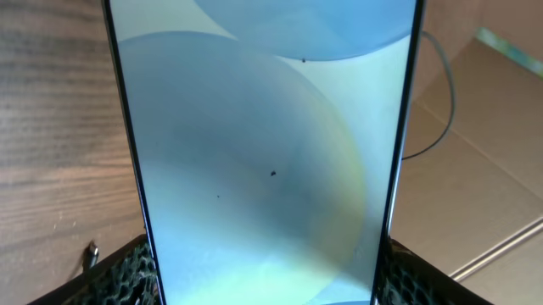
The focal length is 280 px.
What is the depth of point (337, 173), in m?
0.078
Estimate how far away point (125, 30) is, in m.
0.064
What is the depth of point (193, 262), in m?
0.087
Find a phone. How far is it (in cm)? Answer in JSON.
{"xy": [265, 81], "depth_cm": 7.0}
